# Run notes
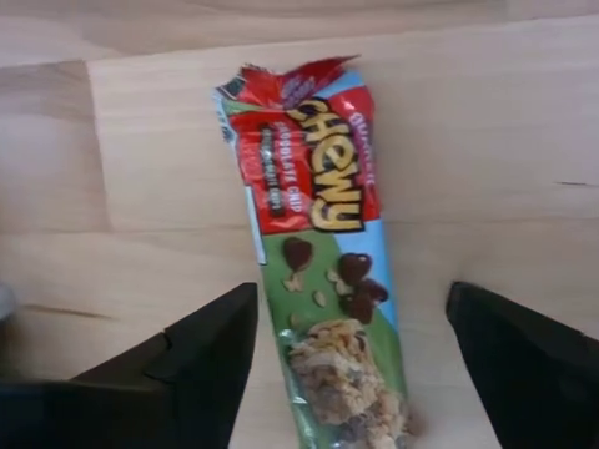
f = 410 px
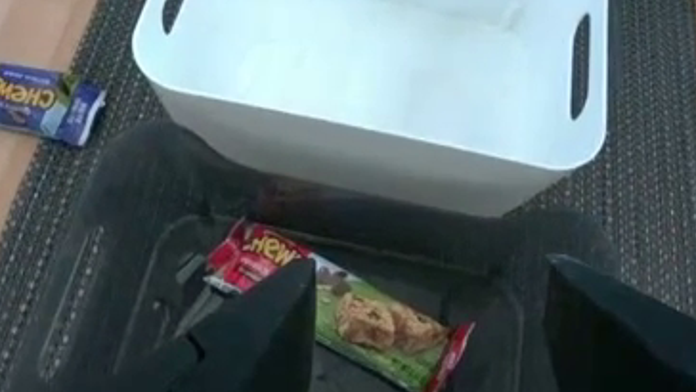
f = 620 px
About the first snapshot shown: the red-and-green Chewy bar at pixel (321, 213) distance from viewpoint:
4 inches.
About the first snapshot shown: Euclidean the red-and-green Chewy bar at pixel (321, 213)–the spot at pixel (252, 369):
2 inches.
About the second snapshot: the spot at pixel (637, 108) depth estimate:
14 inches.
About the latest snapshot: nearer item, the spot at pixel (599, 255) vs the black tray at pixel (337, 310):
The spot at pixel (599, 255).
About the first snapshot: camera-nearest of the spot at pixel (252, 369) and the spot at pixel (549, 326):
The spot at pixel (549, 326).
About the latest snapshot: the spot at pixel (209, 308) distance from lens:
11 inches.
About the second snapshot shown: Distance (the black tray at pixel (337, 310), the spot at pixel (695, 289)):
7 inches.
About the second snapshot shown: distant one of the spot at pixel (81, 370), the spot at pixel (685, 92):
The spot at pixel (685, 92).
